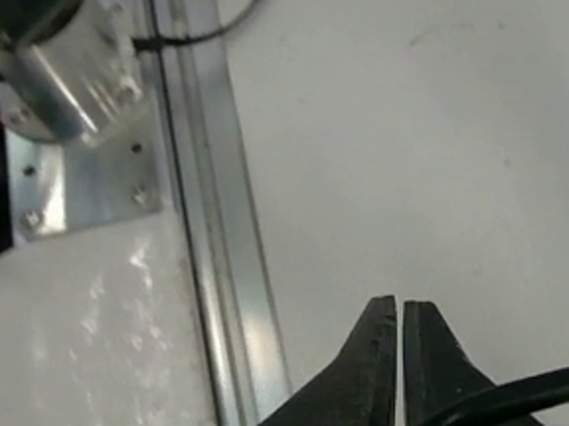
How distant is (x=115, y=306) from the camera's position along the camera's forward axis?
430 mm

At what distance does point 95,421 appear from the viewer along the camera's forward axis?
0.412m

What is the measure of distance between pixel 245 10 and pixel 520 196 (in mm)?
203

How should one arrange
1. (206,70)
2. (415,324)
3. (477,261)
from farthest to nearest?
(206,70) → (477,261) → (415,324)

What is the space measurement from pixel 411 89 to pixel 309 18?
0.263 ft

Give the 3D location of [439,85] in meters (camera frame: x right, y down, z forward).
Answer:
(0.093, -0.077, 0.457)

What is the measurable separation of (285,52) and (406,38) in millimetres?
74

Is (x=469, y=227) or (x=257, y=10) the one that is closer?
(x=469, y=227)

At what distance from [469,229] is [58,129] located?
0.769 ft

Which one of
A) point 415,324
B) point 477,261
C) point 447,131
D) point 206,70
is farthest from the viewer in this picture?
point 206,70

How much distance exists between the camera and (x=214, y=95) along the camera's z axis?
47.2cm

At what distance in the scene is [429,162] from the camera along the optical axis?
0.442m

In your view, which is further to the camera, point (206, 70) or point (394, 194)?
point (206, 70)

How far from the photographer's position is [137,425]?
40.8 centimetres

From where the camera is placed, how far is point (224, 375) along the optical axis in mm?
415

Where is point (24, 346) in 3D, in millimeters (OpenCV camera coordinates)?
(-133, 69, 430)

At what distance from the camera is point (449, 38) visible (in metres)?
0.467

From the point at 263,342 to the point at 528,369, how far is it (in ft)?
0.461

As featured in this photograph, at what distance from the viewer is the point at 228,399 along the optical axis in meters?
0.411

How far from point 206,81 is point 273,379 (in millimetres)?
182

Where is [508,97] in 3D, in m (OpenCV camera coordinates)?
(0.134, -0.069, 0.449)

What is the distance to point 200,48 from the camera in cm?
48.4

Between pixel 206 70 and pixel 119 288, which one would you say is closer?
pixel 119 288
